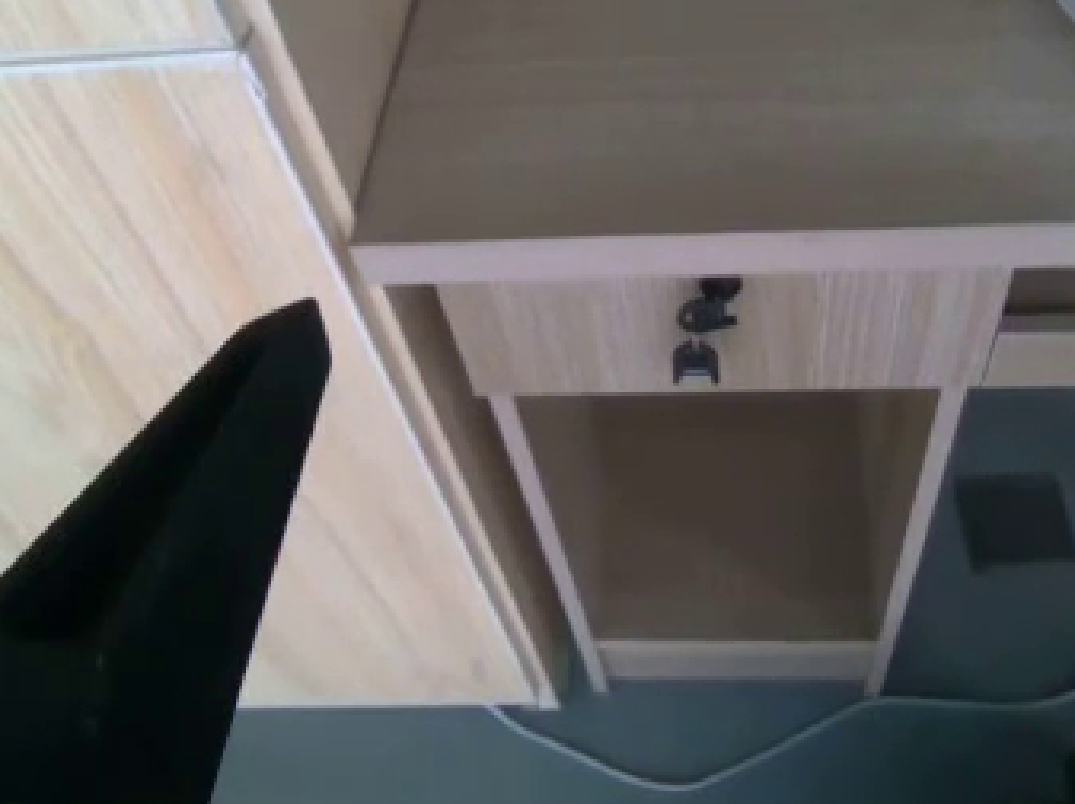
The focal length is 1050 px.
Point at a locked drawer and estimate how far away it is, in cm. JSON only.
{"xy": [862, 327], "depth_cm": 54.8}
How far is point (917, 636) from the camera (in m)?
1.080
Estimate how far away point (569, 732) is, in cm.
105.0
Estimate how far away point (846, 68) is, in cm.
54.0
